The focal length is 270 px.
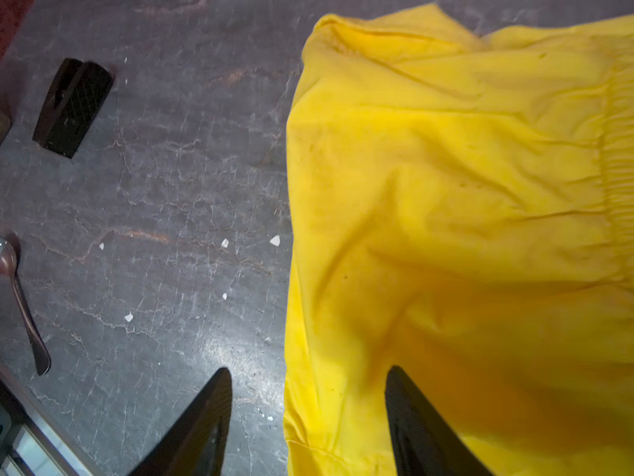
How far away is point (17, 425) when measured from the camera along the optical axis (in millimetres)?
248

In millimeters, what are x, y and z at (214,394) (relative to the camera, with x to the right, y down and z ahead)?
(-30, 43, 78)

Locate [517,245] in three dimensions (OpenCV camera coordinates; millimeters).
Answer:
(124, 4, 171)

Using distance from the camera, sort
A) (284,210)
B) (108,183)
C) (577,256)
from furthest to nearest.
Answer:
1. (108,183)
2. (284,210)
3. (577,256)

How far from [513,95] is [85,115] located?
0.42m

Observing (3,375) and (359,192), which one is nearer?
(359,192)

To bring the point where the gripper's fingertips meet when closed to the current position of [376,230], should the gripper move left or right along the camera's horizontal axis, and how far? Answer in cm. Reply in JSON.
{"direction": "right", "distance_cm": 4.5}

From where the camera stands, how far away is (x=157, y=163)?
0.887 ft

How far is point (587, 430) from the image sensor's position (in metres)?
0.15

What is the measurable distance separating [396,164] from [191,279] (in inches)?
7.76

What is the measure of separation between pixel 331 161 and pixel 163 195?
0.18 metres

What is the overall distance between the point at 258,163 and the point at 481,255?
7.46 inches

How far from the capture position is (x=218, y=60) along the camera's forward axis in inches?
10.85

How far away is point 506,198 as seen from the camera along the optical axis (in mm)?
178

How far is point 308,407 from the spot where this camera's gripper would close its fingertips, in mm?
110

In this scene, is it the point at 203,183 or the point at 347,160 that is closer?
the point at 347,160

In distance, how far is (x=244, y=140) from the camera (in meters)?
0.25

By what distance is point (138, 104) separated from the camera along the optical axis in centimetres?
29.0

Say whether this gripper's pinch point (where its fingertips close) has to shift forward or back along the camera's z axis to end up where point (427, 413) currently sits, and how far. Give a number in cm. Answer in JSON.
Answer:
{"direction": "back", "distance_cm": 2.2}

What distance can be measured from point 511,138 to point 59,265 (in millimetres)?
429

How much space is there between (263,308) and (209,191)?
0.384ft

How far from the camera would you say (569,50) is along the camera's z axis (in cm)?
18.9

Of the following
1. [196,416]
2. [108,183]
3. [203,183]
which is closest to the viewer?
[196,416]

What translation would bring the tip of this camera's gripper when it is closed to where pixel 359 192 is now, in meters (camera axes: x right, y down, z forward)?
(0.034, -0.077, 0.083)

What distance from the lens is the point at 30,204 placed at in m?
0.30

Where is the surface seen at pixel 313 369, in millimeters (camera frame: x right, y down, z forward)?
(-3, 77, 170)
